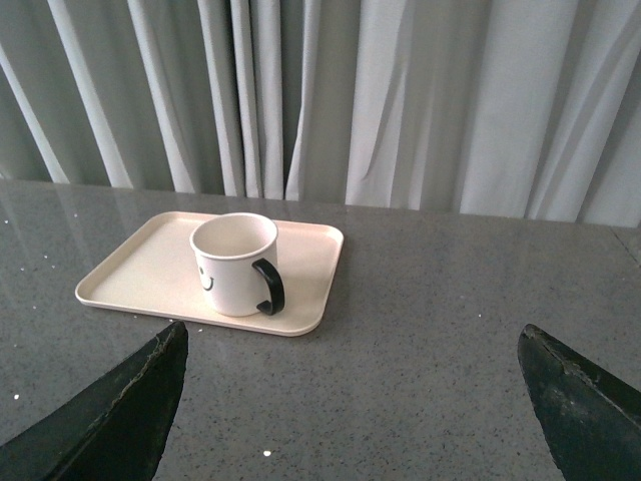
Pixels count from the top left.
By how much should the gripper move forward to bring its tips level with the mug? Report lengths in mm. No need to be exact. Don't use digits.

three hundred thirty-nine millimetres

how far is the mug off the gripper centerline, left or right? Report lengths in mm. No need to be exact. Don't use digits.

left one hundred fifteen millimetres

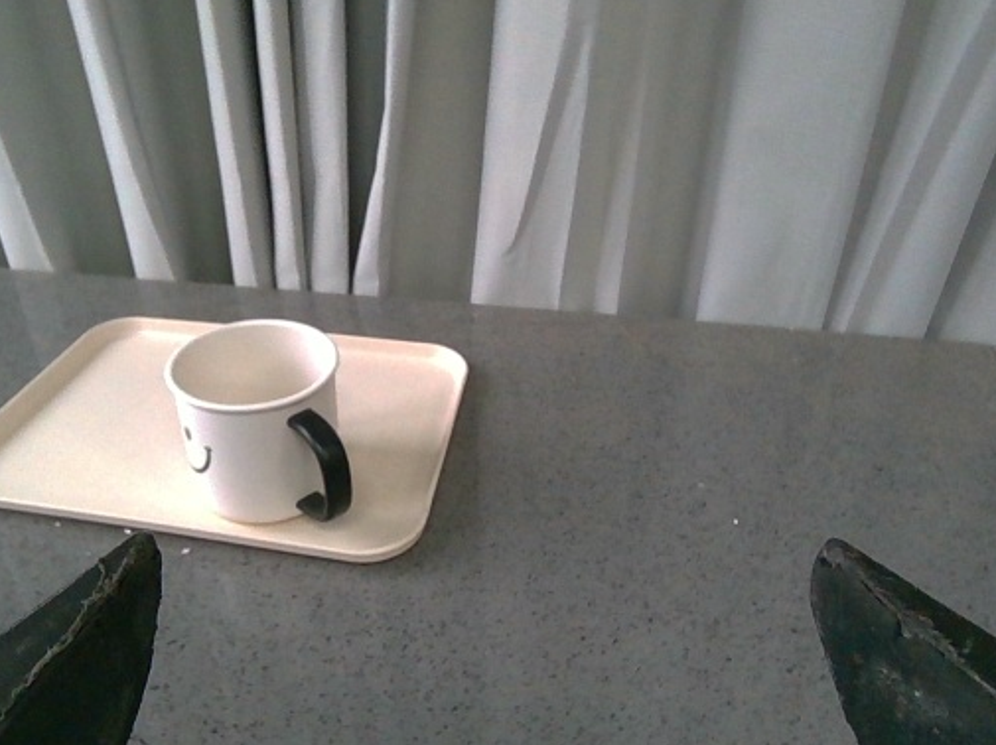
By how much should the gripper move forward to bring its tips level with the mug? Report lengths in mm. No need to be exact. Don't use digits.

three hundred thirty-nine millimetres

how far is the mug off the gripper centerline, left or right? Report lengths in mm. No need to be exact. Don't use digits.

left one hundred fifteen millimetres

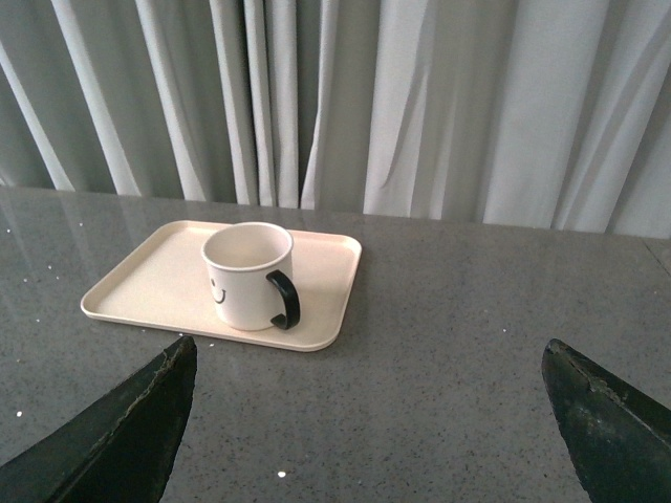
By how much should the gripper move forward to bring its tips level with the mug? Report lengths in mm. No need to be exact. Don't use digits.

three hundred thirty-nine millimetres

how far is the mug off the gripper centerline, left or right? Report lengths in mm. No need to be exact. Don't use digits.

left one hundred ten millimetres

